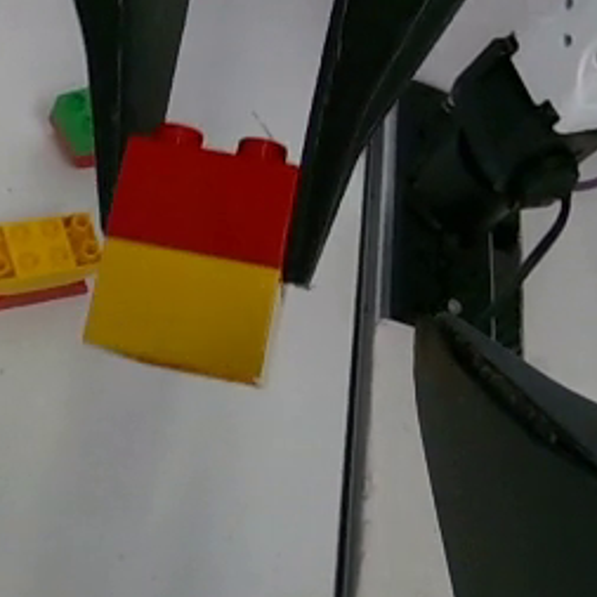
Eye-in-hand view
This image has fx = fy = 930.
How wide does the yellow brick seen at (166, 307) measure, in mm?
20 mm
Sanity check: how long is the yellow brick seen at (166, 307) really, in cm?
3.1 cm
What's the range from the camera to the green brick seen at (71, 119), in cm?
51.4 cm
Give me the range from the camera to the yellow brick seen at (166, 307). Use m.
0.159 m
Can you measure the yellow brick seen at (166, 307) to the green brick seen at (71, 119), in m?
0.370 m
